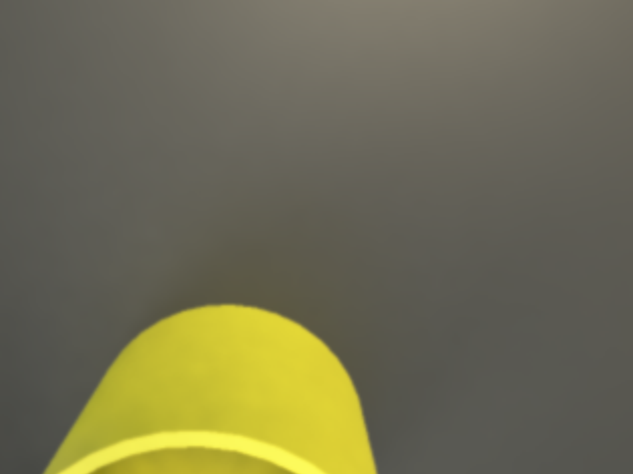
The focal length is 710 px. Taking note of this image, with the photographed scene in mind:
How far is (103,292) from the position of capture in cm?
21.9

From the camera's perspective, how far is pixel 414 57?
209 millimetres

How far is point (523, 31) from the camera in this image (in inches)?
8.22

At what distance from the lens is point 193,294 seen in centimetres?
22.1

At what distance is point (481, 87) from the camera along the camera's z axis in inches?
8.33

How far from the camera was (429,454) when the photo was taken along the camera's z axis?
0.770 feet

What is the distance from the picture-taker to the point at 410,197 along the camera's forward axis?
0.713 ft

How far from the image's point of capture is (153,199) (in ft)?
0.702
